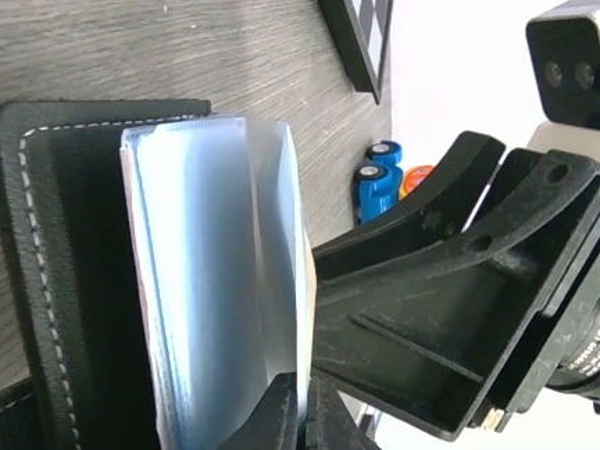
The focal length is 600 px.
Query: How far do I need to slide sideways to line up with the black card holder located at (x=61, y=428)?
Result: Maybe 41 mm left.
